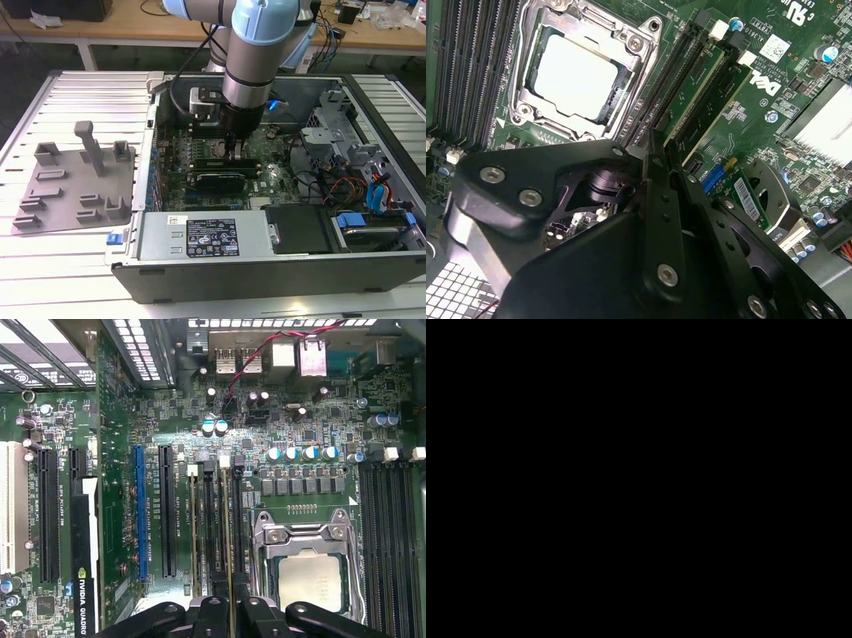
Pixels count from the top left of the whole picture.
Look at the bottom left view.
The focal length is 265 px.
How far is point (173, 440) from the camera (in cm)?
18.9
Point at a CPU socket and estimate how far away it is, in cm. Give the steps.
Location: (309, 571)
Edge pixels: (251, 568), (358, 565)
Apparent span = sqrt((358 - 251)^2 + (568 - 565)^2) = 107 px
Physical span ≈ 7.6 cm
Distance = focal length * physical span / apparent span = 265 * 7.6 / 107 = 18.8 cm
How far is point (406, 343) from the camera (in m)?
0.176
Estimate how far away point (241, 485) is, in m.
0.186
